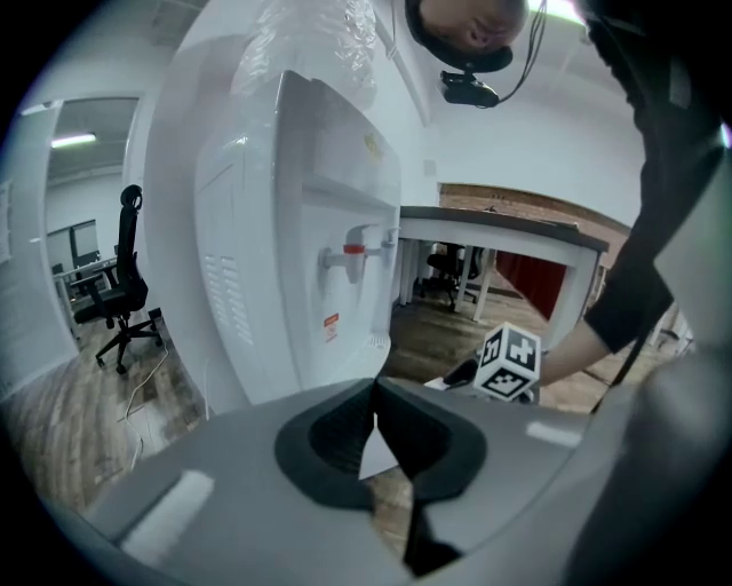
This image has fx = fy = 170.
Query: Camera-to-spot at x=357, y=260 range?
(A) 196 mm
(B) 93 mm
Result: (A) 196 mm
Query: Camera-to-spot at x=493, y=294 range?
(A) 2098 mm
(B) 3234 mm
Result: (A) 2098 mm
Query: Camera-to-spot at x=310, y=375 range?
(A) 193 mm
(B) 335 mm
(C) 111 mm
(D) 580 mm
Result: (A) 193 mm
Query: Camera-to-spot at x=470, y=319 range?
(A) 748 mm
(B) 5250 mm
(C) 2742 mm
(D) 1432 mm
Result: (D) 1432 mm
Query: Camera-to-spot at x=466, y=266 range?
(A) 1493 mm
(B) 896 mm
Result: (A) 1493 mm
Query: Camera-to-spot at x=343, y=269 range?
(A) 258 mm
(B) 382 mm
Result: (A) 258 mm
Query: What distance separates the spot at x=394, y=370 from the camera?
(A) 872 mm
(B) 1327 mm
(C) 573 mm
Result: (A) 872 mm
Query: Any idea how far the spot at x=357, y=260 is from the spot at x=394, y=370?
(A) 423 mm
(B) 827 mm
Result: (B) 827 mm
